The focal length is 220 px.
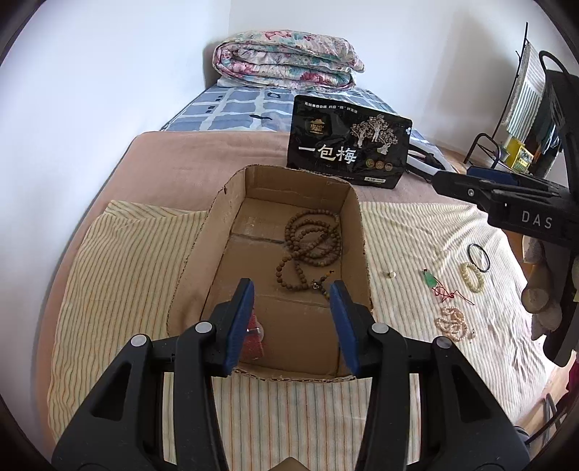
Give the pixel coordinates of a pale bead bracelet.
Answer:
(473, 276)

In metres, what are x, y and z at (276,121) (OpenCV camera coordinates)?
(-0.042, -0.318, 0.610)

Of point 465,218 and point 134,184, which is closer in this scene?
point 134,184

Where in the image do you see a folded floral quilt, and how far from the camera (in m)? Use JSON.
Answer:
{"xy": [286, 62], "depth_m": 0.856}

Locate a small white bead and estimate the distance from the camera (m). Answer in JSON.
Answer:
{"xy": [390, 275], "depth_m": 0.286}

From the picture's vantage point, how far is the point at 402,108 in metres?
1.46

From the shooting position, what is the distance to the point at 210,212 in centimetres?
24.2

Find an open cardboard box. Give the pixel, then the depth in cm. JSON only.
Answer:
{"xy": [355, 232], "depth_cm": 26.7}

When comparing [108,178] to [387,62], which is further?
[387,62]

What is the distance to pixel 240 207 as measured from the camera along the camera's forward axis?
33.0 cm

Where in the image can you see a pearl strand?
[452, 322]

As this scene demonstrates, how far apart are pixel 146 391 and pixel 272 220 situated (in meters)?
0.28

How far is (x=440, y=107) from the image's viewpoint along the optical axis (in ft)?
4.58

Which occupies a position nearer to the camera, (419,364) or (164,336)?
(419,364)

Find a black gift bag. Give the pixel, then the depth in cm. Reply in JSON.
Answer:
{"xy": [347, 145], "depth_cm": 38.9}

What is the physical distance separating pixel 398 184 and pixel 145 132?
0.64 metres

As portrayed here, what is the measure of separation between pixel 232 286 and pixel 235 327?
0.18 metres

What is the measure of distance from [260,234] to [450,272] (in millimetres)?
317

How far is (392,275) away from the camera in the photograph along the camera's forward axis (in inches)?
11.21

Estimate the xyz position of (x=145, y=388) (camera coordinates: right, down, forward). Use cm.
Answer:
(-4.6, 5.1, 4.5)

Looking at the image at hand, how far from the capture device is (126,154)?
40.1 cm

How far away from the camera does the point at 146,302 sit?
215 mm

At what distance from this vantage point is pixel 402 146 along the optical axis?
1.242ft
